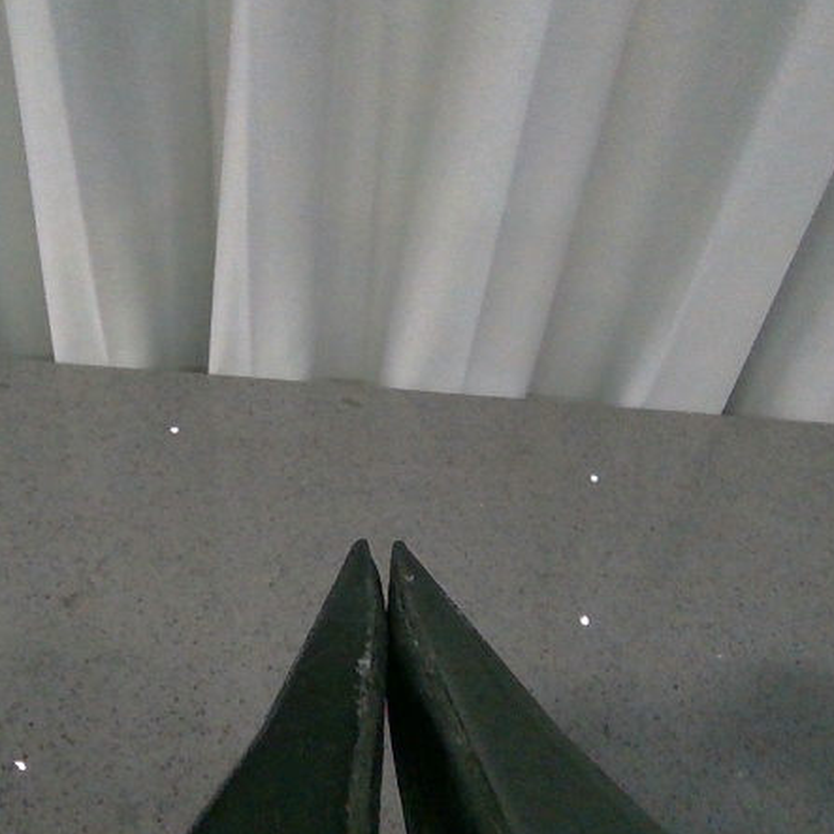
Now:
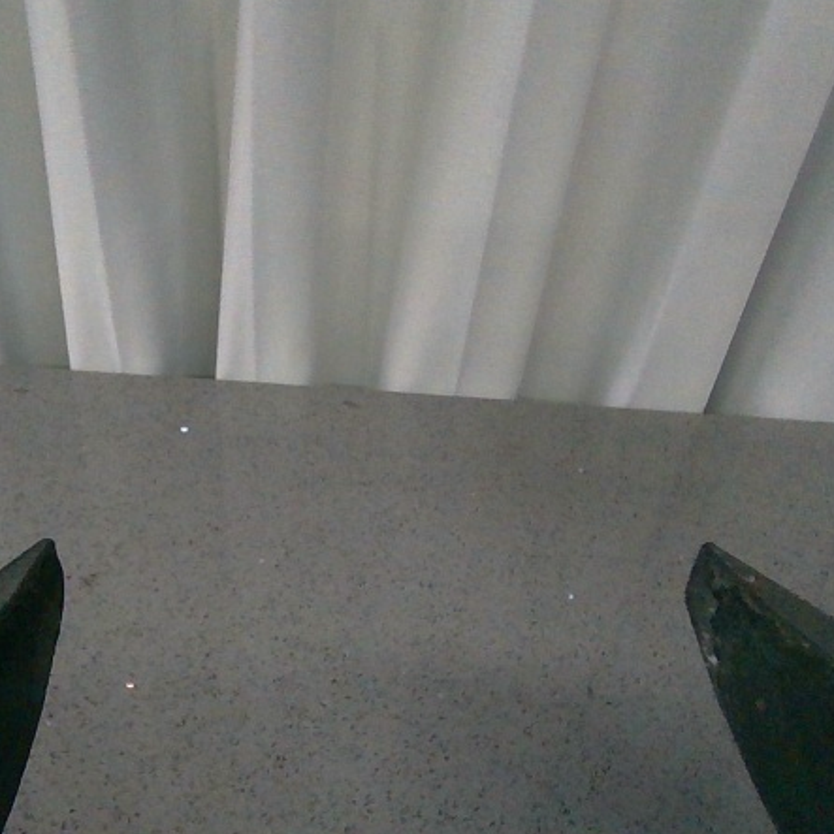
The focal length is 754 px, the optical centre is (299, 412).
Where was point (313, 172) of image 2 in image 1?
[313, 156]
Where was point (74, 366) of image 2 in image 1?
[58, 358]
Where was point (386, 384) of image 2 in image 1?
[389, 381]
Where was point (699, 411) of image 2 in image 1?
[718, 412]
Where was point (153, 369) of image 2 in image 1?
[142, 363]
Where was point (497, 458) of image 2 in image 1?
[506, 464]
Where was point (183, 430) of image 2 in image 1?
[173, 430]
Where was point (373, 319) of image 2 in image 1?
[376, 312]
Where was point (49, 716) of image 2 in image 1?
[23, 757]
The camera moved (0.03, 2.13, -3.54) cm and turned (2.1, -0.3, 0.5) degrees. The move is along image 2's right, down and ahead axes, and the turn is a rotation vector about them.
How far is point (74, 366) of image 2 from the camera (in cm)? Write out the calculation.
Match in image 1: (58, 358)
Lens distortion: small
Corrected for the turn = (58, 358) rotated by (-2.1, 0.3, -0.5) degrees = (62, 388)
Disparity in y = 388 - 366 = 22 px
Pixels from centre = 388 - 412 = -24 px
Depth = (focal length * move down - pixels from centre * move ahead) / disparity = (754 * 2.13 - (-24) * (-3.54)) / 22 = (1606.02 - 84.96) / 22 = 1521.06 / 22 = 69.1 cm
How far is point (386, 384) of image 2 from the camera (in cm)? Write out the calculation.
Match in image 1: (389, 381)
Lens distortion: small
Corrected for the turn = (389, 381) rotated by (-2.1, 0.3, -0.5) degrees = (393, 408)
Disparity in y = 408 - 384 = 24 px
Pixels from centre = 408 - 412 = -4 px
Depth = (focal length * move down - pixels from centre * move ahead) / disparity = (754 * 2.13 - (-4) * (-3.54)) / 24 = (1606.02 - 14.16) / 24 = 1591.86 / 24 = 66.3 cm
